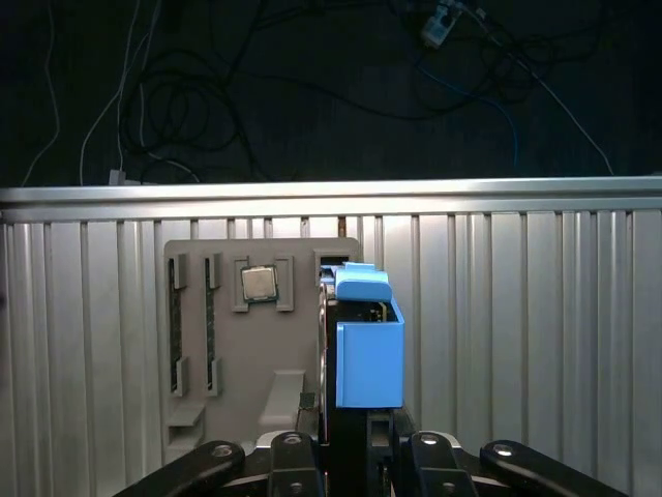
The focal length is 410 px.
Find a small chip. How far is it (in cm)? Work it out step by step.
Location: (259, 279)
Opposite edges: (259, 266), (259, 301)
Span in pixels = 301 − 266 = 35 px
Physical span ≈ 3.6 cm
Depth = focal length × physical span / span in pixels = 410 × 3.6 / 35 = 42.2 cm
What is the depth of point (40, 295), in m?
0.438
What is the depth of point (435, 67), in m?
1.261
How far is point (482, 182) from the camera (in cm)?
44.1
